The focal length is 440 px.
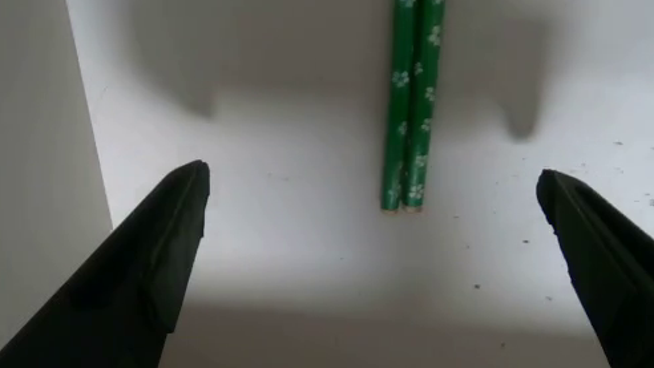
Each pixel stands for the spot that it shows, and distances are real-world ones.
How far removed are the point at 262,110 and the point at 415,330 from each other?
0.368ft

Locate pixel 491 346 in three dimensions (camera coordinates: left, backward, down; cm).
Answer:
(-7.2, -18.3, 7.1)

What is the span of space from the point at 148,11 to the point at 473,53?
9.8cm

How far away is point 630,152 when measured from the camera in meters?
0.137

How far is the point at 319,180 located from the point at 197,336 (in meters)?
0.097

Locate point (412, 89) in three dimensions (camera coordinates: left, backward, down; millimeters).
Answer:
(-27, -132, -29)

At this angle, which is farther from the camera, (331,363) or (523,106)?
(331,363)

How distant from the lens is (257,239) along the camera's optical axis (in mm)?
165

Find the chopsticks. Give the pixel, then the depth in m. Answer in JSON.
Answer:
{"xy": [407, 93], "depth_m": 0.132}

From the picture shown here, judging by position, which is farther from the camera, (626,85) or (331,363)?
(331,363)

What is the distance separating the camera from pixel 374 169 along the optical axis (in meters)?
0.148

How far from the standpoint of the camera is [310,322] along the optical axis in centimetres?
18.5

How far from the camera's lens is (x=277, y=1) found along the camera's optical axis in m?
0.127

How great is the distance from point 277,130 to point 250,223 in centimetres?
3.8

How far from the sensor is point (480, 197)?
15.0 cm

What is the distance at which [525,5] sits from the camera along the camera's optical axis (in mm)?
120

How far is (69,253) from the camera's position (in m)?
0.147
